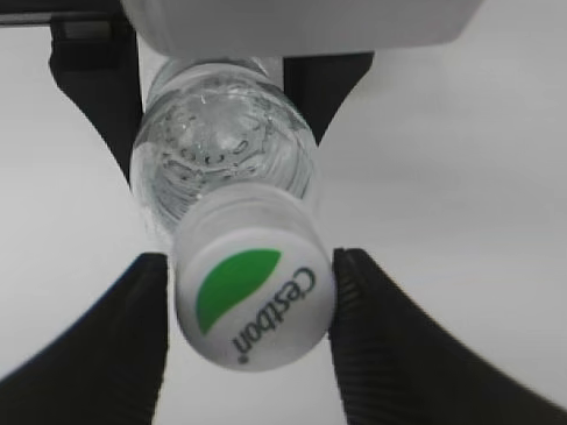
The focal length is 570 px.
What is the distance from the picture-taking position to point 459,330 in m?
0.33

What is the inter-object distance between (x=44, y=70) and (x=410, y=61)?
166 mm

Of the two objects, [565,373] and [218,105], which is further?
[565,373]

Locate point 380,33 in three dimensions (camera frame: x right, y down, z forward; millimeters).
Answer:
(18, -34, 106)

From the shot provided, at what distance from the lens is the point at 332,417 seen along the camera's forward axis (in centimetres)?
33.7

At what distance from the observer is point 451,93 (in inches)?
10.81

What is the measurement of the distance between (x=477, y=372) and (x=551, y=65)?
240mm

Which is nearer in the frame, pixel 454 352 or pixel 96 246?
pixel 454 352

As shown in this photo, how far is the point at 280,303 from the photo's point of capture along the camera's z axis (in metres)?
0.11

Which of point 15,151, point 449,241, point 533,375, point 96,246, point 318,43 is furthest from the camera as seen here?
point 533,375

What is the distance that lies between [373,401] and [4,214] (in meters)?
0.23

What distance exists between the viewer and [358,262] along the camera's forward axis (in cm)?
11.1

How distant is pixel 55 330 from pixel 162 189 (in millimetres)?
172

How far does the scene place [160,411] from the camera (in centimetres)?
32.0

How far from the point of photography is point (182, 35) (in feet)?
0.33

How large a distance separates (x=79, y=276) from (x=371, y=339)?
0.736 ft

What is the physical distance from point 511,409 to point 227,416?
10.99 inches

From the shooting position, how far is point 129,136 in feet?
0.62

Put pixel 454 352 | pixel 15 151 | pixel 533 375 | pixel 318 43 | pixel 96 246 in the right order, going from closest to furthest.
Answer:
pixel 454 352, pixel 318 43, pixel 15 151, pixel 96 246, pixel 533 375

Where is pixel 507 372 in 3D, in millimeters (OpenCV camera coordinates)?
(127, 90, 340)

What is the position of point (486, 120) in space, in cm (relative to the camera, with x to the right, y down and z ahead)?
(9.9, -4.5, 28.2)

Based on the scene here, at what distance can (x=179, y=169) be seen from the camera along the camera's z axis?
0.16m

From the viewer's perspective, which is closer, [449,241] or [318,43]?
[318,43]
